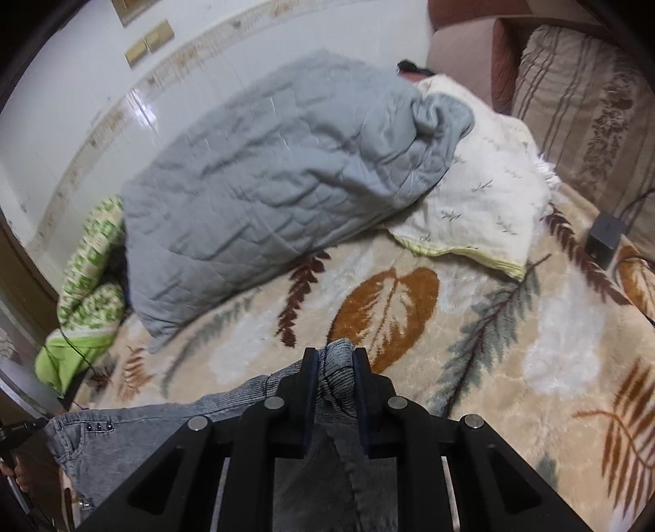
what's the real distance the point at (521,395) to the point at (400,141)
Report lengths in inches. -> 11.0
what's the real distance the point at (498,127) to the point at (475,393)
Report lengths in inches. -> 13.5
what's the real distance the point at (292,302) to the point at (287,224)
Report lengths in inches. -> 4.0
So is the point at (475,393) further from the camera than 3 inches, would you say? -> yep
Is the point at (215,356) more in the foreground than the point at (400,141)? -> nope
